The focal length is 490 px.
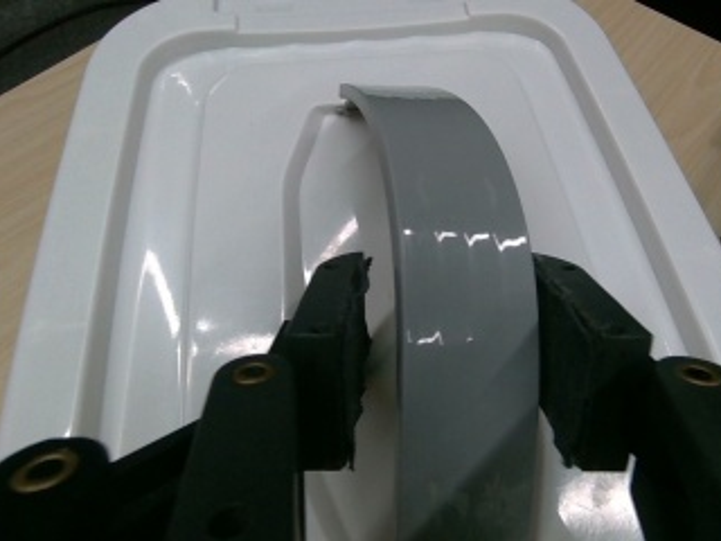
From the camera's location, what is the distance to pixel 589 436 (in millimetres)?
73

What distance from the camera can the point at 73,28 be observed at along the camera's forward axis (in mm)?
1354

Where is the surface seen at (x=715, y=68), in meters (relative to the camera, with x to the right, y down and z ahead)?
(0.261, -0.149, 0.336)

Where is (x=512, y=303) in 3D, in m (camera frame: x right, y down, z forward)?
(0.027, 0.006, 0.085)

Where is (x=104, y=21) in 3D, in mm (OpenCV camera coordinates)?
(-680, -667, 1366)

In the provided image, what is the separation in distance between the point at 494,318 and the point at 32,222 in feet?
0.976

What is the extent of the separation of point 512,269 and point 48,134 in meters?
0.337

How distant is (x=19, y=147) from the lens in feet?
1.049

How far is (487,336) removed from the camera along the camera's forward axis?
8.3cm

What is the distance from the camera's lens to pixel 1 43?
1327 millimetres

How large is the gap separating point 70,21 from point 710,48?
153.3 centimetres

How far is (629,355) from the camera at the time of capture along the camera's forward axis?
67mm

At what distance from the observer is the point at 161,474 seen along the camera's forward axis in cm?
6.5

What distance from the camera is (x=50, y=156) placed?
1.037 feet

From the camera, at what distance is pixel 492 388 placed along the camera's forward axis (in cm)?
8.1

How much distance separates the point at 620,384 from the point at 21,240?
1.039 feet
